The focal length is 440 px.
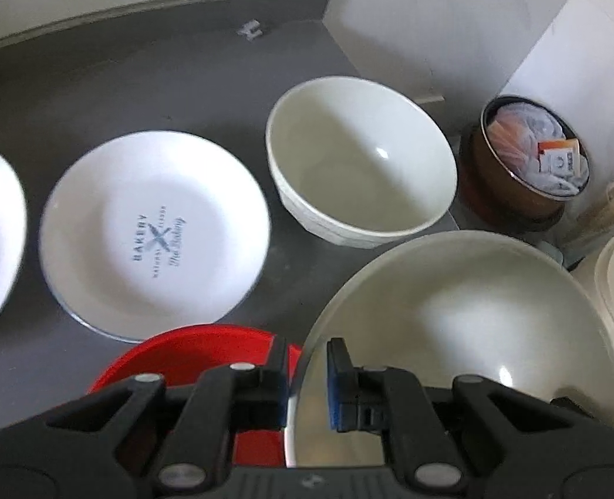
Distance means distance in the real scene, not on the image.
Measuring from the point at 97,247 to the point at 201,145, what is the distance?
0.376 feet

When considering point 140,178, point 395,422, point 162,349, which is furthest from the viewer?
point 140,178

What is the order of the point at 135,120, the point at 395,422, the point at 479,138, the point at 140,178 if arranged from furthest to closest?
1. the point at 479,138
2. the point at 135,120
3. the point at 140,178
4. the point at 395,422

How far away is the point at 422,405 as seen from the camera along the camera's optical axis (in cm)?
8.4

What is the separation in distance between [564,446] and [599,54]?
86.1 centimetres

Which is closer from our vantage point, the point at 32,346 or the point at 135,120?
the point at 32,346

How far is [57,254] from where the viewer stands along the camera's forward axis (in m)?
0.280

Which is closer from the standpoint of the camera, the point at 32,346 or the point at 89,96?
the point at 32,346

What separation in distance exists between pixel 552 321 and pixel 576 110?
0.761 metres

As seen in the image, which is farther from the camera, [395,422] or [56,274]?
[56,274]

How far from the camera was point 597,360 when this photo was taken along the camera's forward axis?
6.34 inches

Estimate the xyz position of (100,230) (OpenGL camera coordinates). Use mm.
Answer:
(-160, 14, -313)

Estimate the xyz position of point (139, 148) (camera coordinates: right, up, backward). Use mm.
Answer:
(-135, 81, -328)

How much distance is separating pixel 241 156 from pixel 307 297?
0.140 metres

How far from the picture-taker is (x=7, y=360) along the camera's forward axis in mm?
260

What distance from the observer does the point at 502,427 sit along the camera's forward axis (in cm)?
7.1

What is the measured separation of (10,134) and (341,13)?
16.69 inches

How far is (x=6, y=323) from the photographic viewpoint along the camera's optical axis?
27.1 centimetres

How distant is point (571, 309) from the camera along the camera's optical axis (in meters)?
0.173

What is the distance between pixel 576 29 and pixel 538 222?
39.8 cm

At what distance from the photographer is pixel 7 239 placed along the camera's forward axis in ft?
0.924

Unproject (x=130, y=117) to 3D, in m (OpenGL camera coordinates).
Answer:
(-0.165, 0.123, -0.372)

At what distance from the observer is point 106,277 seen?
0.299m
